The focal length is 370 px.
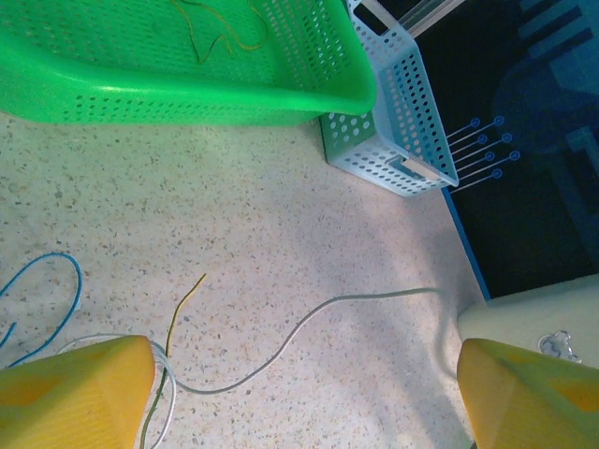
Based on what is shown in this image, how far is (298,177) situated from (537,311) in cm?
36.7

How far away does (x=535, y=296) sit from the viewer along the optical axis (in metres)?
0.51

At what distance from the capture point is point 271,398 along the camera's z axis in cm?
28.8

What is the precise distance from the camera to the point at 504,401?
74 millimetres

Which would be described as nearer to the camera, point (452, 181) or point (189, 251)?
point (189, 251)

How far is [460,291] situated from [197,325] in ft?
1.58

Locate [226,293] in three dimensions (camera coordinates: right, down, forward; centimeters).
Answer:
(-5.9, 5.6, 29.3)

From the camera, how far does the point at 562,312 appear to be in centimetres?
45.7

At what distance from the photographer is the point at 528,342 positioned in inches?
19.06

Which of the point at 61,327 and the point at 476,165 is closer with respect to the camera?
the point at 61,327

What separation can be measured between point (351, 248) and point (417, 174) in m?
0.15

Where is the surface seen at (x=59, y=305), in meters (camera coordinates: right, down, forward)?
(-0.141, 0.048, 0.212)

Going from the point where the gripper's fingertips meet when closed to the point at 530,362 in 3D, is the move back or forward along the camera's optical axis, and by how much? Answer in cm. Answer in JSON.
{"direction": "back", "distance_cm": 1.7}

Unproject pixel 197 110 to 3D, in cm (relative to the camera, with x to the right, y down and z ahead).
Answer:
(-7.6, -8.5, 27.3)

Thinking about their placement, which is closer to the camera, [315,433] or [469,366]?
[469,366]

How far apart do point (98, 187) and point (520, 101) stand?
711 mm

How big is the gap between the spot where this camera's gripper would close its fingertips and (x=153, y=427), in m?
0.18

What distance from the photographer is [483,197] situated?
0.71 m

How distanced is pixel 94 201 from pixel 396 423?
0.35 m

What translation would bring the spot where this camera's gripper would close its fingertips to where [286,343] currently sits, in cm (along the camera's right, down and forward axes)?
(-1.2, 7.0, 22.4)

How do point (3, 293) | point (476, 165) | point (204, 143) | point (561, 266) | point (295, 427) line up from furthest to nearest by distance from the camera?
point (476, 165)
point (561, 266)
point (204, 143)
point (295, 427)
point (3, 293)

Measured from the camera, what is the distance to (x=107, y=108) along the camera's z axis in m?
0.23

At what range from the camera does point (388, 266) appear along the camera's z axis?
47.7 cm

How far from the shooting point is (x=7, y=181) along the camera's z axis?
0.22m

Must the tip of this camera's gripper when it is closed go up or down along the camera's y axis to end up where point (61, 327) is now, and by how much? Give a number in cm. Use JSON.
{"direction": "down", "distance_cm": 2.6}

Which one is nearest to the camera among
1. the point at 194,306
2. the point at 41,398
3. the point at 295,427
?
the point at 41,398

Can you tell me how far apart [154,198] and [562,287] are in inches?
20.80
